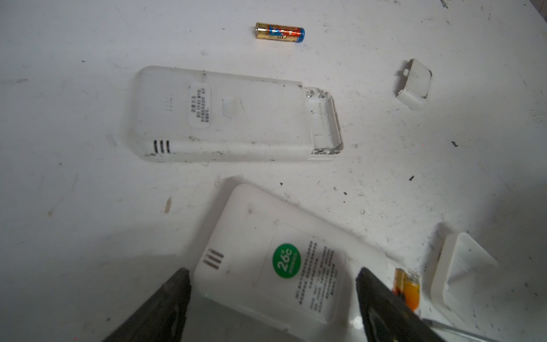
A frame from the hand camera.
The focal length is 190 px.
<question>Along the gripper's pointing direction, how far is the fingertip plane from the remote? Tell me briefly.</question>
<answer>Looks like 14mm.</answer>
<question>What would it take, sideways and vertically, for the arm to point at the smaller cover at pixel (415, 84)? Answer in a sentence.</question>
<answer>Move the gripper 136mm right and 71mm up.</answer>
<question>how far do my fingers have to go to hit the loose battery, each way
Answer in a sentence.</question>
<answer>Travel 9mm right, 110mm up and 127mm forward.</answer>
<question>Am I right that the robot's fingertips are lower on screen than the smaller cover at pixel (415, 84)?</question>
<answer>Yes.</answer>
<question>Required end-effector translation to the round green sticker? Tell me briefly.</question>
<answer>8mm right, 5mm up and 5mm forward, relative to the hand.</answer>
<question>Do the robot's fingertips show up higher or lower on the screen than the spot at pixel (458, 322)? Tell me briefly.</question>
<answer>In the photo, the robot's fingertips appear higher than the spot at pixel (458, 322).</answer>
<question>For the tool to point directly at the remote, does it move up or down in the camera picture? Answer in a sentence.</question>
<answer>Head up to aim at the remote.</answer>
